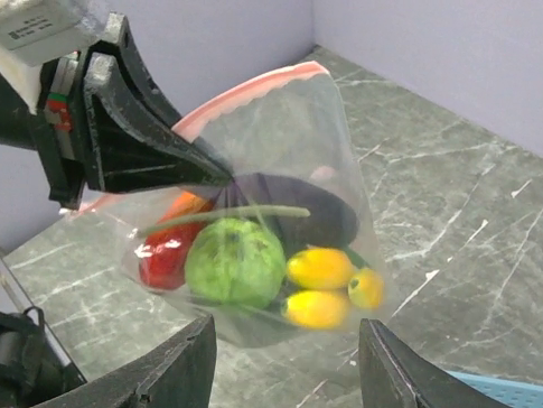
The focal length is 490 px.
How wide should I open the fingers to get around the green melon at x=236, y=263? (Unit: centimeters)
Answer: 7.2
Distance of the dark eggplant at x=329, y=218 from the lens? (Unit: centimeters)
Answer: 36.2
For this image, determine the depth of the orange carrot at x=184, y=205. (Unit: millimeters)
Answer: 356
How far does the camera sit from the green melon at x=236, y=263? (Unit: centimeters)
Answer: 33.8
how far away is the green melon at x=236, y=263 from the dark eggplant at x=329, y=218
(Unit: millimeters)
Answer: 78
